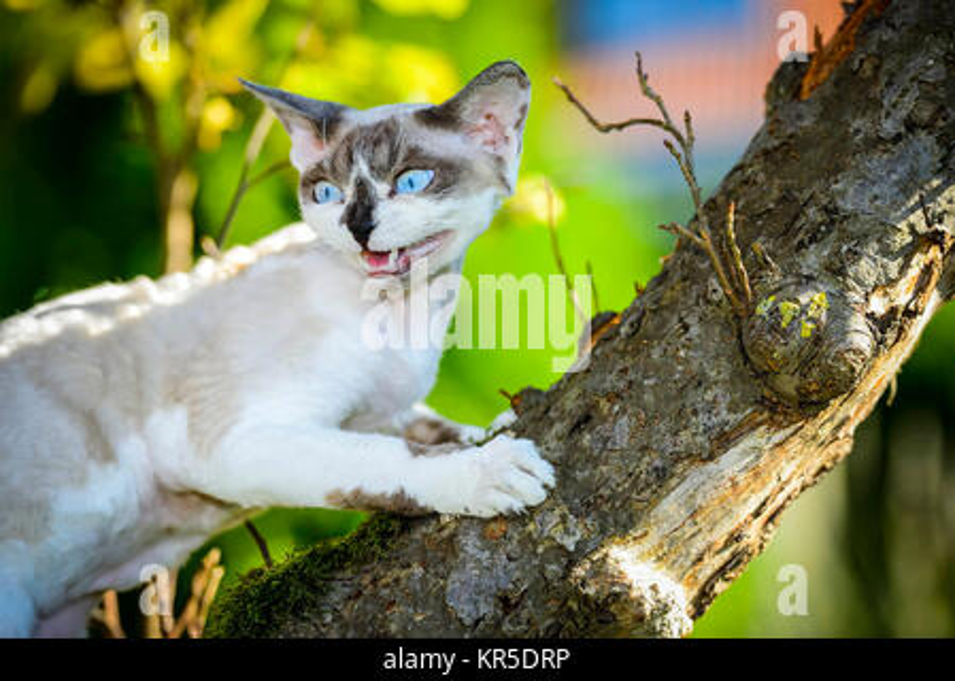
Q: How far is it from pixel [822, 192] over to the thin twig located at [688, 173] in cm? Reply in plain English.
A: Estimated: 7.2 cm.
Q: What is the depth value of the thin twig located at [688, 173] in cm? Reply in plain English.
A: The depth is 54.8 cm.
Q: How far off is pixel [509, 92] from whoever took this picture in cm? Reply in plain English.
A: Around 61.8 cm.
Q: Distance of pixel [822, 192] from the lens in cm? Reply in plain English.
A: I'd say 58.3 cm.
